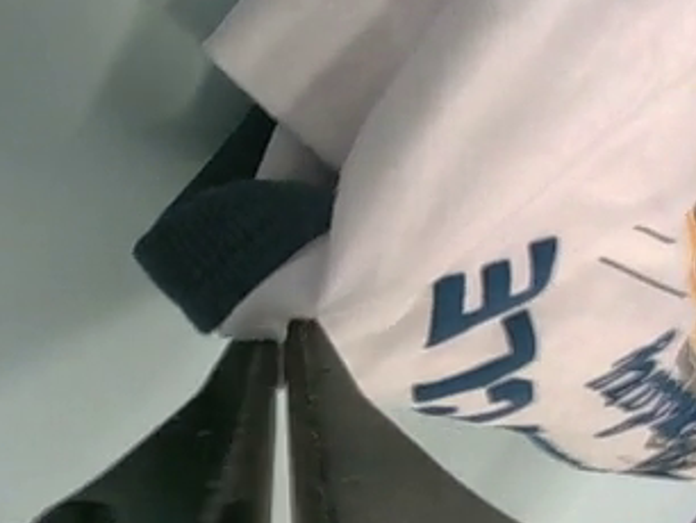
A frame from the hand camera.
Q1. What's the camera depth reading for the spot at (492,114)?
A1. 16.5 centimeters

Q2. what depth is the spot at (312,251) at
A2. 15.0 centimeters

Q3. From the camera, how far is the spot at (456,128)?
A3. 16.1 centimeters

